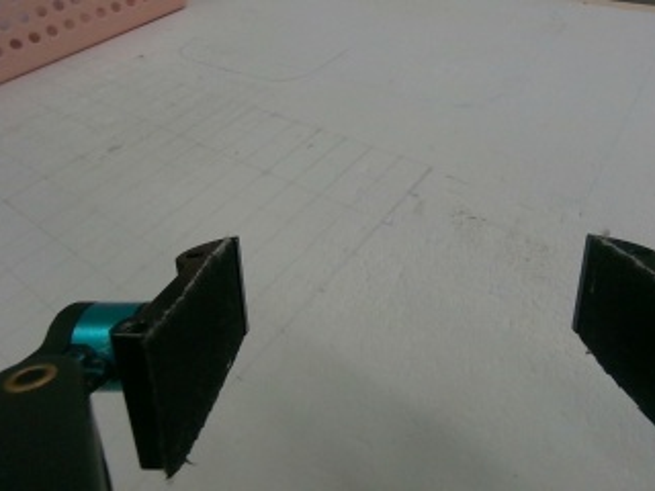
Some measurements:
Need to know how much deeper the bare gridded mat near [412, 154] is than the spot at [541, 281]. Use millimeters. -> 69 mm
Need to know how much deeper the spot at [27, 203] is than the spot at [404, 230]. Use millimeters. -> 59 mm
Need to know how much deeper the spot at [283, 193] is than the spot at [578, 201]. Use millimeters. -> 34 mm
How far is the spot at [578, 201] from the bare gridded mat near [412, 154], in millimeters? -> 88 mm
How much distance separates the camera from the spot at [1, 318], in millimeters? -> 205 mm
